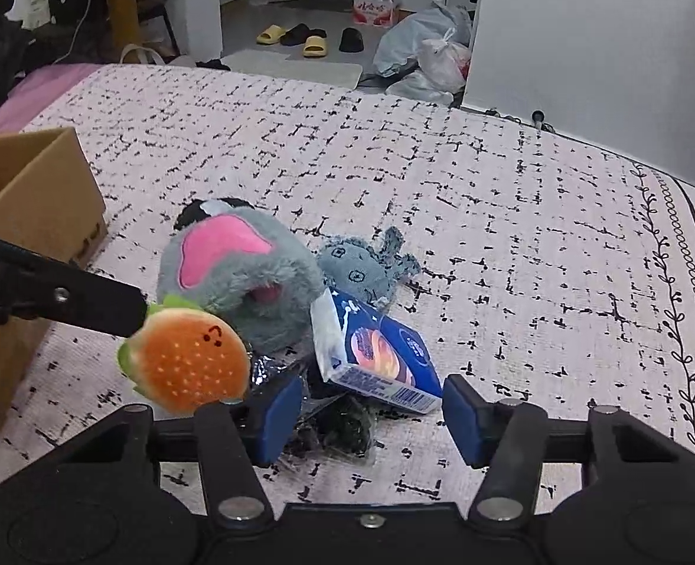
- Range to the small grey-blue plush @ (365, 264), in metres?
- 0.289 metres
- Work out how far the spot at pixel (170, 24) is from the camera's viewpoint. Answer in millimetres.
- 1475 millimetres
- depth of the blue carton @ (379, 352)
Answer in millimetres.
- 209 millimetres
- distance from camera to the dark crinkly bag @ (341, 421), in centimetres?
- 21.3 centimetres
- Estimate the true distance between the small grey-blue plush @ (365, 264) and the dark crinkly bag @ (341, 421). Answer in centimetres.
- 11.2 centimetres
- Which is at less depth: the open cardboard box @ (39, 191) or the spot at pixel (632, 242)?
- the open cardboard box @ (39, 191)
